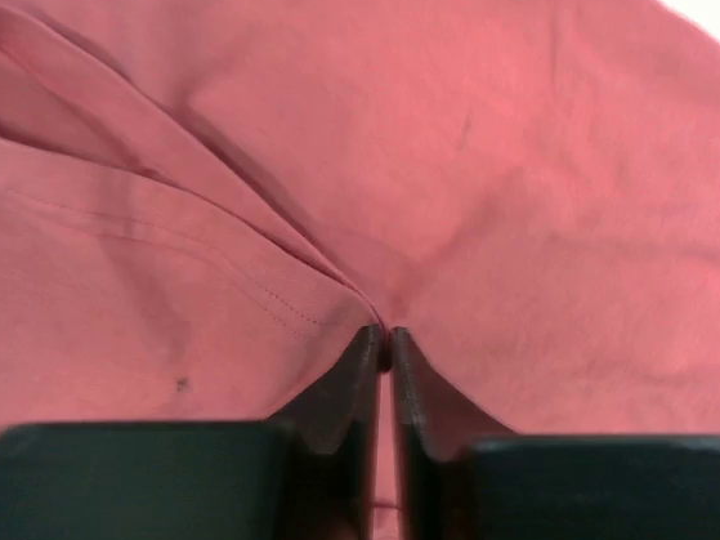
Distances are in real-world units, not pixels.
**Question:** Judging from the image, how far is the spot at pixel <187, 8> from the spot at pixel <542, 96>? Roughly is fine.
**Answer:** about 4 inches

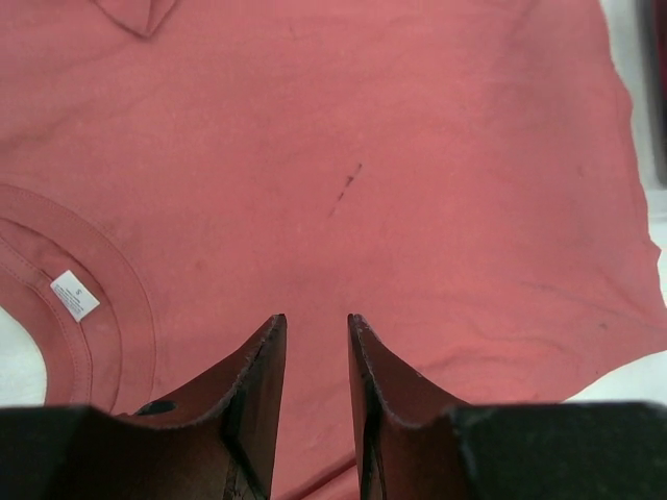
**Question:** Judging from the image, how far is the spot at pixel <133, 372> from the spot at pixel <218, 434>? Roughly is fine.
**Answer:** about 9 inches

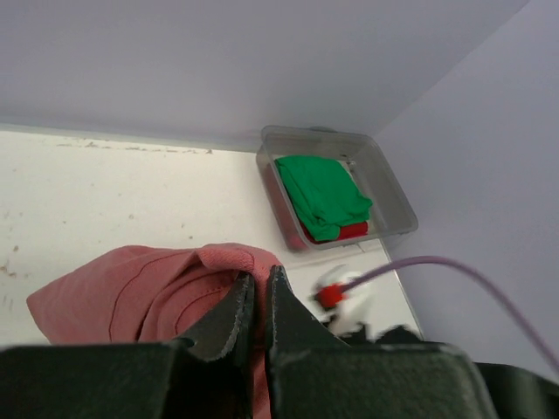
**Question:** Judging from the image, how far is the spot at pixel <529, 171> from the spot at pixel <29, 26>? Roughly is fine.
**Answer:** about 36 inches

